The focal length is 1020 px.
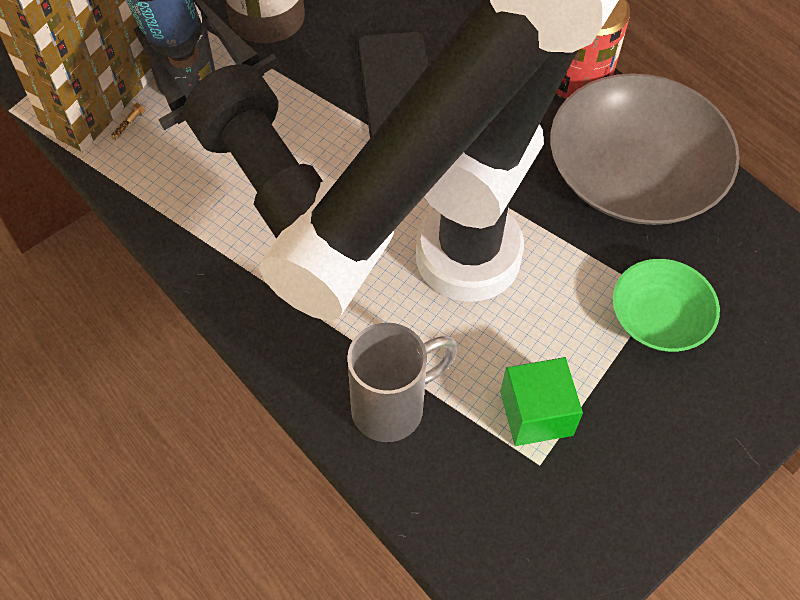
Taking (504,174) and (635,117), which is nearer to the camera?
(504,174)

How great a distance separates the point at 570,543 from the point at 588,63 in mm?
494

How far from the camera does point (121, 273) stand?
194.9 cm

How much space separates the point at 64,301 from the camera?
1.917 metres

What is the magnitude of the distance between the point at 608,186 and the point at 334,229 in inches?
14.82

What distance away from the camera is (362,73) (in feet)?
3.706

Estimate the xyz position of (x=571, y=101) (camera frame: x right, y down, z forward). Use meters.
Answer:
(0.179, -0.208, 1.070)

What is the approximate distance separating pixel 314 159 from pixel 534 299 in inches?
10.95

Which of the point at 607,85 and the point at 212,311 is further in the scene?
the point at 607,85

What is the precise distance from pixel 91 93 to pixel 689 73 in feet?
2.588

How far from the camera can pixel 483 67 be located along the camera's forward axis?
2.270 feet

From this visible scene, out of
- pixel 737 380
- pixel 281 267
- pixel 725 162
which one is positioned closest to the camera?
pixel 281 267

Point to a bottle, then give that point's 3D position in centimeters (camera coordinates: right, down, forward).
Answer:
(170, 28), at (-20.7, -24.5, 92.5)

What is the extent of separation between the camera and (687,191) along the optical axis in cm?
105.6

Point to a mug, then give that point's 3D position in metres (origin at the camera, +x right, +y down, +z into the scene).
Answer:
(392, 369), at (-0.007, 0.064, 0.936)

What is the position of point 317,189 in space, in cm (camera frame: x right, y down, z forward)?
(-6.9, -9.2, 85.0)

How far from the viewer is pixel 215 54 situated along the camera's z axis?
1151mm

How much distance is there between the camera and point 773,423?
3.076 feet

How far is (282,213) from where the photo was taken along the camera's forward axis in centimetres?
84.2
